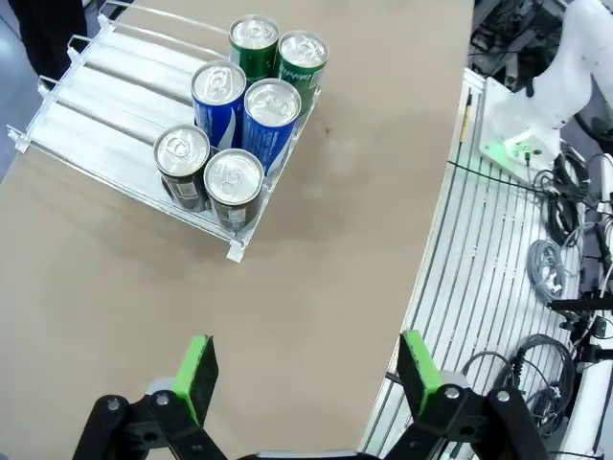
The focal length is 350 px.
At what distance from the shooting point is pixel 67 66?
0.936 metres

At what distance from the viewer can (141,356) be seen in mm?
353

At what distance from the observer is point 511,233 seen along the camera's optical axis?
0.663 meters

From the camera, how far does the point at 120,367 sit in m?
0.344

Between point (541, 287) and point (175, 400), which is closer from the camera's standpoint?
point (175, 400)

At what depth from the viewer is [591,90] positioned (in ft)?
1.480

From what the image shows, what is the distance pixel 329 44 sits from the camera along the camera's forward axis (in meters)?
0.496

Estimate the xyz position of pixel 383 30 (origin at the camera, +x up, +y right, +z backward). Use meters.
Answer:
(0.359, 0.133, -0.529)

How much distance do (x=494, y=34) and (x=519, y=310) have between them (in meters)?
1.756

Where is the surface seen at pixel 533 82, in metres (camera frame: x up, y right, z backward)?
(0.315, 0.474, -0.566)

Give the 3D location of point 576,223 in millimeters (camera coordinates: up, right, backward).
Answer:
(23, 697, -706)

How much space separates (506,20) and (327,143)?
216.4 cm

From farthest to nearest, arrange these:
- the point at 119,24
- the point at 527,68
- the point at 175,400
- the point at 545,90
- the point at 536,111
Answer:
1. the point at 527,68
2. the point at 536,111
3. the point at 545,90
4. the point at 119,24
5. the point at 175,400

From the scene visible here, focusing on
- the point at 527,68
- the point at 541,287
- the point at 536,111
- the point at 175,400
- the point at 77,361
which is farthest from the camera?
the point at 527,68

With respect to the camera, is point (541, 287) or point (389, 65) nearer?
point (389, 65)

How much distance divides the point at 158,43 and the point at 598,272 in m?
1.093

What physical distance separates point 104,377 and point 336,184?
0.383 metres

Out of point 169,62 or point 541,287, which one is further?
point 541,287

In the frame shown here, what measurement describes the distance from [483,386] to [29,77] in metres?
2.207

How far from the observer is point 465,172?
2.159 ft

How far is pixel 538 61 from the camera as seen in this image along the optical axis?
5.903ft

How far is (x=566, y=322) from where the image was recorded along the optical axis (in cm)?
64.0

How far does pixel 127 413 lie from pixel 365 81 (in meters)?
0.518
